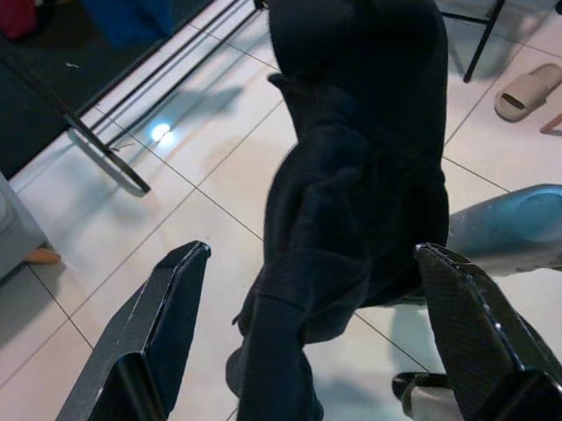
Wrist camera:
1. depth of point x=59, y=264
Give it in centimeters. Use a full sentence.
In this image, the depth of point x=59, y=264 is roughly 97.3 cm.
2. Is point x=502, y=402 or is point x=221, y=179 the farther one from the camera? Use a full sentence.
Checking point x=502, y=402 against point x=221, y=179, the farther from the camera turns out to be point x=221, y=179.
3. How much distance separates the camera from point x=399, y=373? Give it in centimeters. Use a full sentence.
Seen from the camera, point x=399, y=373 lies at a depth of 78.7 cm.
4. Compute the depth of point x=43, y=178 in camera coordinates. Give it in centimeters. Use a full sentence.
The scene depth at point x=43, y=178 is 111.1 cm.
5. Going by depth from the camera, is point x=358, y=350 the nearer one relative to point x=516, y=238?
nope
